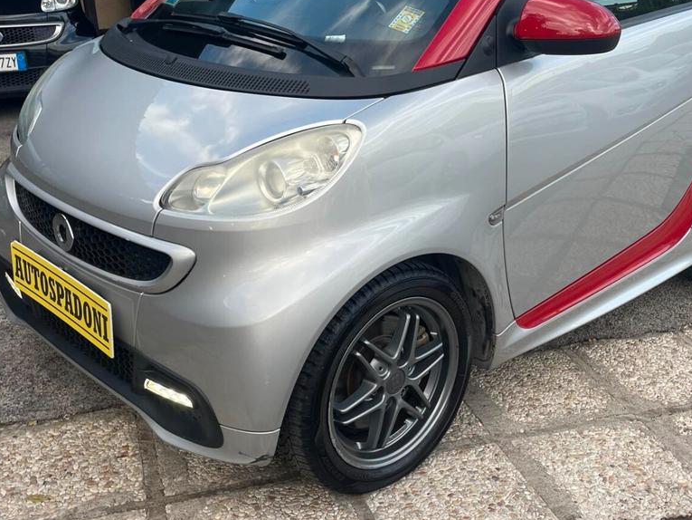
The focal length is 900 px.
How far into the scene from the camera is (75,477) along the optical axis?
2621mm

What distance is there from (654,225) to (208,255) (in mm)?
1672

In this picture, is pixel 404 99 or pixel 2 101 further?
pixel 2 101

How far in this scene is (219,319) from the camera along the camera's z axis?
208 cm

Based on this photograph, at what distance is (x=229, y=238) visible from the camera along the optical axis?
208 centimetres

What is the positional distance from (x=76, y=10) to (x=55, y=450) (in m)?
4.50

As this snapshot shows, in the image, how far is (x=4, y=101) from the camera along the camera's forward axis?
23.0 ft

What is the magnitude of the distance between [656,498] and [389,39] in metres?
1.47

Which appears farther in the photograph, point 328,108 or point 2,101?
point 2,101

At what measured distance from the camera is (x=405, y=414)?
257 centimetres

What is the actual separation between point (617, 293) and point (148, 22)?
5.86 ft

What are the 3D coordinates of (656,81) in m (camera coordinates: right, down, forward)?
(1.00, -0.57, 2.81)

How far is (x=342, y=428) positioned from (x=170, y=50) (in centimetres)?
118

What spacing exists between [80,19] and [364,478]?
4992mm

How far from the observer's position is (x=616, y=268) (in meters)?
2.96

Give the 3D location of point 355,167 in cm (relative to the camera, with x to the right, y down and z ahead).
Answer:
(2, -22, 216)

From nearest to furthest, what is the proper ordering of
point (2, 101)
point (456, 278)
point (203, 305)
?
point (203, 305), point (456, 278), point (2, 101)

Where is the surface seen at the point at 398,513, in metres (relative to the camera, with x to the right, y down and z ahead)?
(0.14, 0.68, 2.46)

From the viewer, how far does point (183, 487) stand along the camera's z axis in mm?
2567

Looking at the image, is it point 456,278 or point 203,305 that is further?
point 456,278

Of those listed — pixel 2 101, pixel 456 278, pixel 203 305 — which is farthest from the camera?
pixel 2 101

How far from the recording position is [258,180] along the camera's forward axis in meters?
2.15

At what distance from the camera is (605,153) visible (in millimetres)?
2705
